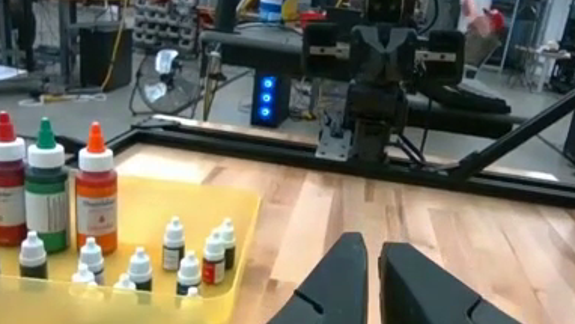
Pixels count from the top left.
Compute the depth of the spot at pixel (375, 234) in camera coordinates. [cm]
Approximately 45.0 cm.

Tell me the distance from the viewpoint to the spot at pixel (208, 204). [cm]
Approximately 42.9 cm.

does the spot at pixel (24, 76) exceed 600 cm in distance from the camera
No.

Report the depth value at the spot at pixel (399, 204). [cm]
Approximately 52.5 cm.

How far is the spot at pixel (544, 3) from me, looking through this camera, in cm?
Approximately 339.1 cm.

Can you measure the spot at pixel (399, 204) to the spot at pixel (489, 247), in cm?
Approximately 11.0 cm.

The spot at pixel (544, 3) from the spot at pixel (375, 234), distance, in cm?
Approximately 364.9 cm.

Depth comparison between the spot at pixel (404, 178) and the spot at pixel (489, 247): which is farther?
The spot at pixel (404, 178).

